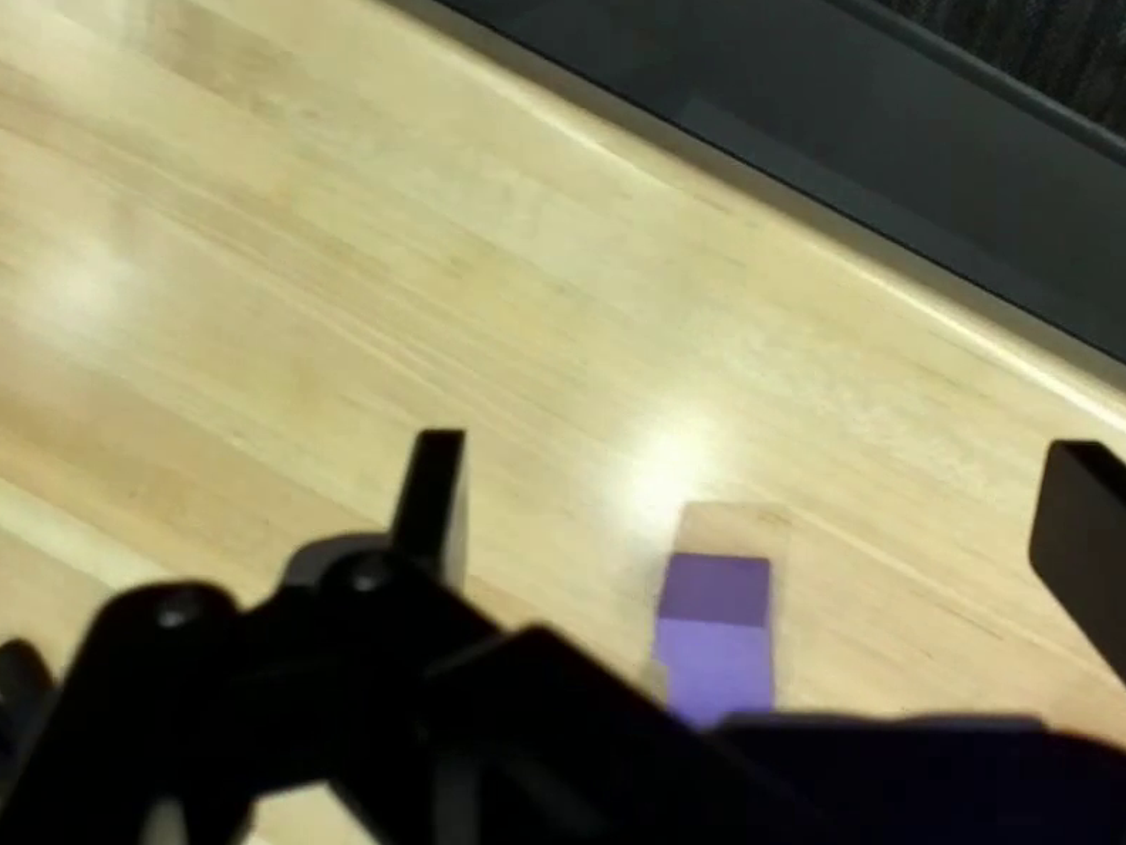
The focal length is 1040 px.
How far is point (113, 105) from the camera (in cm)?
36.6
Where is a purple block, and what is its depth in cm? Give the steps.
Pixel: (712, 633)
Opposite edges: (655, 641), (769, 638)
Apparent size = sqrt((769 - 655)^2 + (641 - 638)^2) = 114 px
Real size ≈ 3.8 cm
Distance from the camera = focal length * real size / apparent size = 1040 * 3.8 / 114 = 34.7 cm
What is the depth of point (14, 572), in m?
0.477
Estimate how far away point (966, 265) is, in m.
1.312
